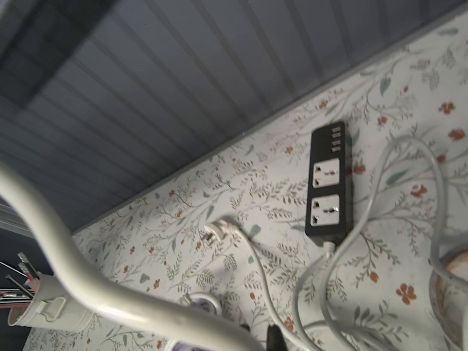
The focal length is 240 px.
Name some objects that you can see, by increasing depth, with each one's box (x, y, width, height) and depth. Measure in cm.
black power strip: [305, 122, 49, 124]; 28.2 cm
white pencil cup: [8, 274, 85, 58]; 46.0 cm

